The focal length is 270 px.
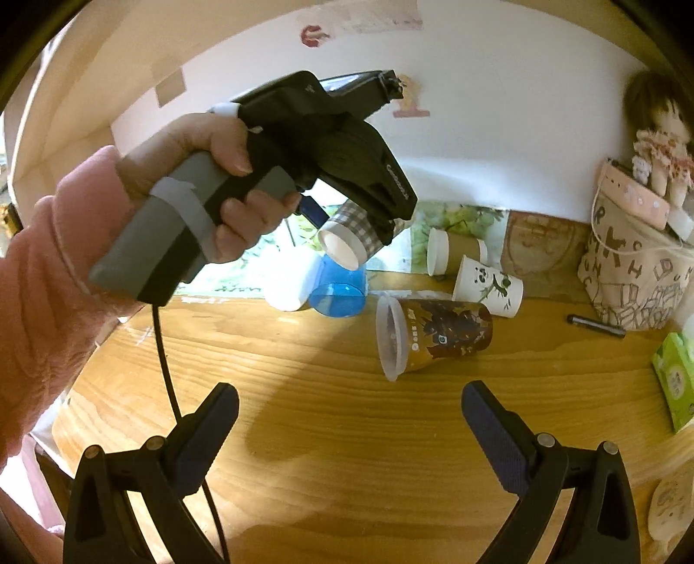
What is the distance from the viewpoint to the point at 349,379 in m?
0.29

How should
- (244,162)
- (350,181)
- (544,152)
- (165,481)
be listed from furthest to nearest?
(544,152) > (350,181) > (244,162) > (165,481)

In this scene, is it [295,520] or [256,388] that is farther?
[256,388]

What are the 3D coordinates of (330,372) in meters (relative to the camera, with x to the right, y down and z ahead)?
(-0.024, 0.075, 0.301)

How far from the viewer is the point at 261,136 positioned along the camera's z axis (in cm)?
10.6

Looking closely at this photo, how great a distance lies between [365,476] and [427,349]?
13.1 cm

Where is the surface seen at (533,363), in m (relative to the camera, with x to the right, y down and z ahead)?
(0.215, 0.067, 0.258)

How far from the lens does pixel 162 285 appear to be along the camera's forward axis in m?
0.09

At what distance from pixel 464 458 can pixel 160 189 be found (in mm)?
288

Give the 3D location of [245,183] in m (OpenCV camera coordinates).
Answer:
(-0.051, -0.059, 0.112)

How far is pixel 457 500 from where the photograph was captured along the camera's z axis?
6.83 inches

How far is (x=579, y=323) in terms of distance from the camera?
274 mm

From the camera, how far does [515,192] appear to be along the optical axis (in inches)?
12.32

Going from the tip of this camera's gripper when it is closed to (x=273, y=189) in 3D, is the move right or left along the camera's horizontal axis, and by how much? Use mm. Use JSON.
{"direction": "left", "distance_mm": 43}

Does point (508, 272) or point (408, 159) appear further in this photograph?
point (508, 272)

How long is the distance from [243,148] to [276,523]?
27.9 centimetres

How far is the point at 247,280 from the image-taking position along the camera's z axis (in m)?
0.47

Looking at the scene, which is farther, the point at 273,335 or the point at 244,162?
the point at 273,335

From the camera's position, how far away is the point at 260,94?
82mm

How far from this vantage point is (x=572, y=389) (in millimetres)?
218

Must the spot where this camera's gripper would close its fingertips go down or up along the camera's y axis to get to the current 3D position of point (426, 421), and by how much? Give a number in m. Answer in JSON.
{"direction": "down", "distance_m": 0.076}

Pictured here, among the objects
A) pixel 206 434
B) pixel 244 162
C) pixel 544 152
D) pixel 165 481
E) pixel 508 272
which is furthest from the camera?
pixel 508 272

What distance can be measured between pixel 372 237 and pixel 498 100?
27.1 cm

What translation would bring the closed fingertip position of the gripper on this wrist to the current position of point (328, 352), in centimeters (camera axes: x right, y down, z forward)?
(-2.8, 2.0, 19.2)

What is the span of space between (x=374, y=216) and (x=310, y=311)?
21.1 centimetres

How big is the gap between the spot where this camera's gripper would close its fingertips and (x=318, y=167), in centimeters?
12.1

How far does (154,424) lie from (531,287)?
1.891 ft
